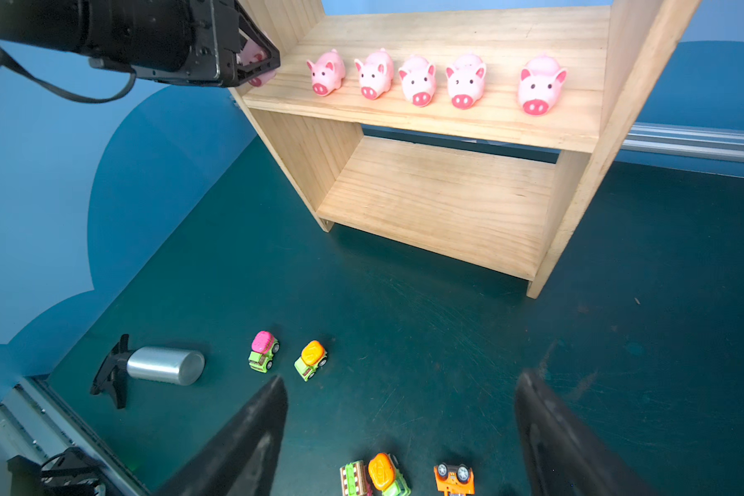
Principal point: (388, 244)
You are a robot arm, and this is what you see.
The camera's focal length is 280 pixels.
Relative to the camera, what is the 3D location of the orange vehicle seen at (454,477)? Give three values in centimetres along the axes x right, y down, z forward.
[6.7, 25.8, 31.0]
In the camera's frame, with x right, y down, z forward, what is the (x, y, z) position of the endmost pig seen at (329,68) in centimetres?
[-6.6, -15.4, 28.6]
